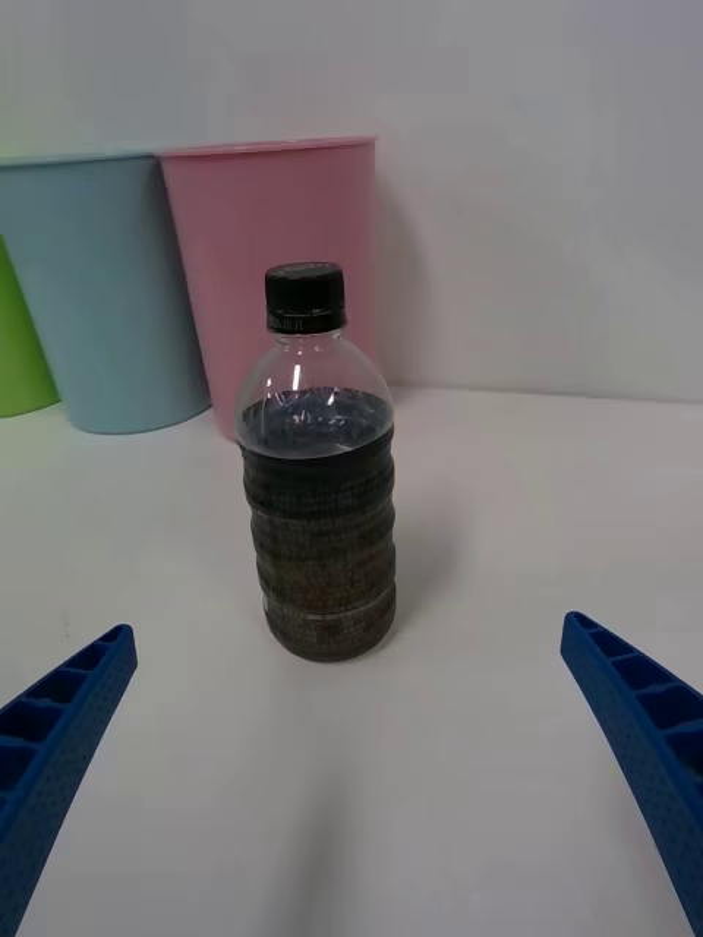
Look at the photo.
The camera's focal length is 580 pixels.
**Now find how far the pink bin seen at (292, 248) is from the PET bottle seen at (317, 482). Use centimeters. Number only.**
23

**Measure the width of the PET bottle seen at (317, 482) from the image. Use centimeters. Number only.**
6

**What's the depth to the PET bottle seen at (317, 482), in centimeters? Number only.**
23

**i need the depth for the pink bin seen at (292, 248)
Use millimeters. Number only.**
393

